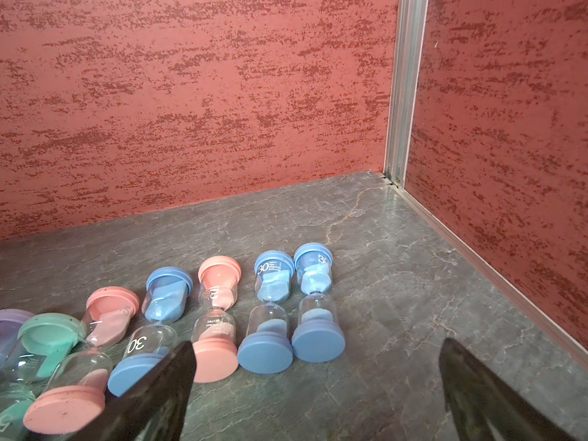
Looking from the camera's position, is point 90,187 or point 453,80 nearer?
point 453,80

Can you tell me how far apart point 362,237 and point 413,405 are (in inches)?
7.33

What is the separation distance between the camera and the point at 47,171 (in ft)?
1.37

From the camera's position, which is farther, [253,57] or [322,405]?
[253,57]

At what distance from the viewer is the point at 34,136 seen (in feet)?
1.28

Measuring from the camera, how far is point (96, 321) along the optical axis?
0.814 feet

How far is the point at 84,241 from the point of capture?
1.319 ft

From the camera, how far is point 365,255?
0.31 metres

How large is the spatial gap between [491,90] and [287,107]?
0.950 ft

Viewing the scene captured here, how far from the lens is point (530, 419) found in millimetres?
57

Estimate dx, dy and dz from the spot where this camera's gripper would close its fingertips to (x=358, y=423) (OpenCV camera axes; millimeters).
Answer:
(40, 87, 82)

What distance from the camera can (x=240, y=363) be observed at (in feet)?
0.66

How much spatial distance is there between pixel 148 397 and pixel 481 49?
41.8 cm

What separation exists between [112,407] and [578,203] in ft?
1.16

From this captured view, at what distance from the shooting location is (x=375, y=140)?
18.97 inches

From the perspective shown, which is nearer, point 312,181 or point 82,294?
point 82,294

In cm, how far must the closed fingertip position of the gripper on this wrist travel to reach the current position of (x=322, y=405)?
12.6

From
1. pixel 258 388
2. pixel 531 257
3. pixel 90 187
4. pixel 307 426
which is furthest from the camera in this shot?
pixel 90 187

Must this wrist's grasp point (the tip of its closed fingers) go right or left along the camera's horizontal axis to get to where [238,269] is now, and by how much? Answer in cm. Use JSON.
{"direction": "left", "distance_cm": 6.6}

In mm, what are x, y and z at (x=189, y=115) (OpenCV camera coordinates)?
(-164, -157, 406)

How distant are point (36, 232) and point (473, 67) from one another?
730 millimetres

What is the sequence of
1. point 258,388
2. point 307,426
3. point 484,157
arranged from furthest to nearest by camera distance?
point 484,157, point 258,388, point 307,426

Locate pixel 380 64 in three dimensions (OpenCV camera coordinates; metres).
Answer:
(0.152, -0.254, 0.413)

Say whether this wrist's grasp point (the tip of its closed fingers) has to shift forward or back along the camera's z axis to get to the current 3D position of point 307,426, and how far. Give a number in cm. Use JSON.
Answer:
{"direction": "forward", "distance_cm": 8.5}

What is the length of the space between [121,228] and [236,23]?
344 mm

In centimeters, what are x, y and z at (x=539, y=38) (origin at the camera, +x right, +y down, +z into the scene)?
(24.1, -16.7, 22.0)

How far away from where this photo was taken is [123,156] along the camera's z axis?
1.387 ft
